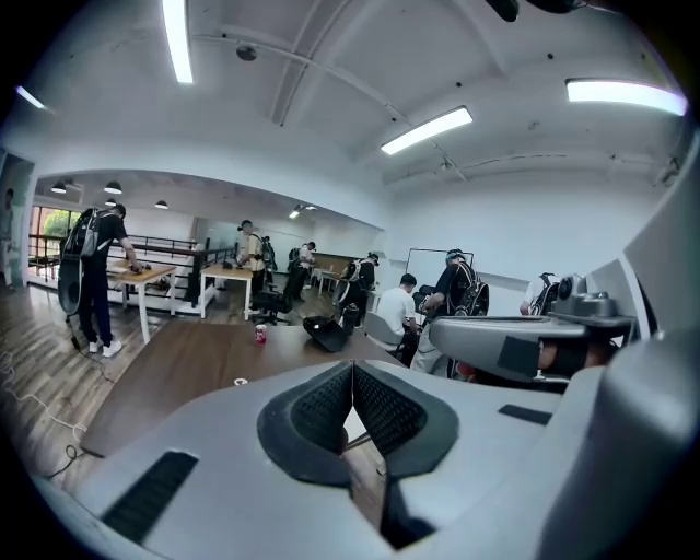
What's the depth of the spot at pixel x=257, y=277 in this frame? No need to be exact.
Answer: 2.7 metres
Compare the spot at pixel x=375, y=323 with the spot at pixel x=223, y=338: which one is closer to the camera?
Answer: the spot at pixel x=223, y=338
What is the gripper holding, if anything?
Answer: Nothing
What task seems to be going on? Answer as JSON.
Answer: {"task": "people wearing backpacks working at tables"}
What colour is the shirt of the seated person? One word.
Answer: White
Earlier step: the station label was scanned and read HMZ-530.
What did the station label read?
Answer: The station label read HMZ-530.
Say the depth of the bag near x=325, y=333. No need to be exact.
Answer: 0.9 metres
